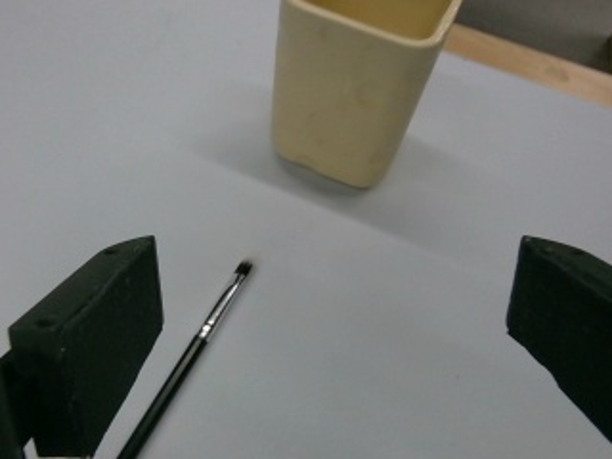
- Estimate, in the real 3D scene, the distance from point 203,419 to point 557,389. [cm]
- Around 17.9 cm.
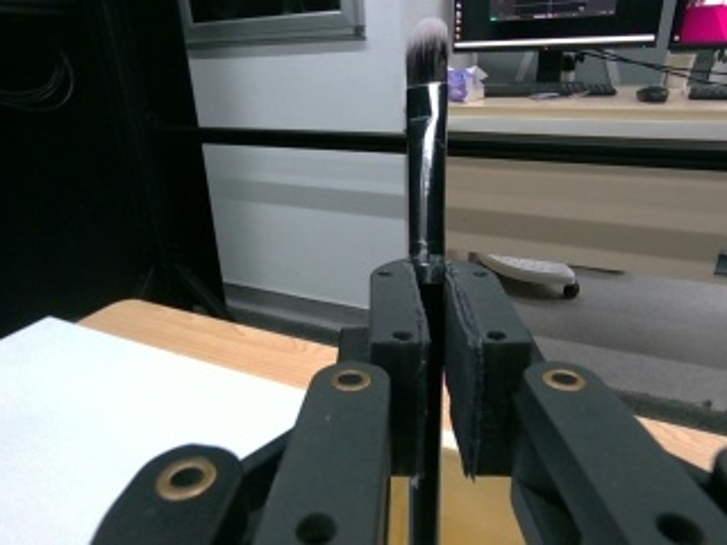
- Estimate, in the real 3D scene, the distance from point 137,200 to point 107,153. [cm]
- Around 15.2 cm.
